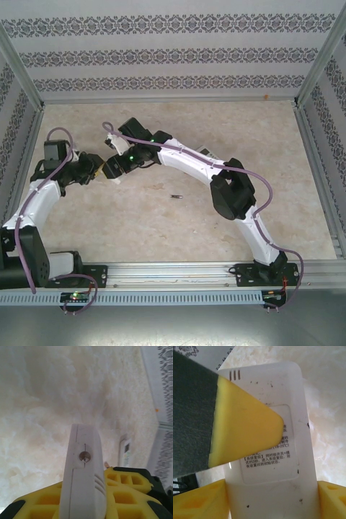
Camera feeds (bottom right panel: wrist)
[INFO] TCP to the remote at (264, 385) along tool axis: 17 mm
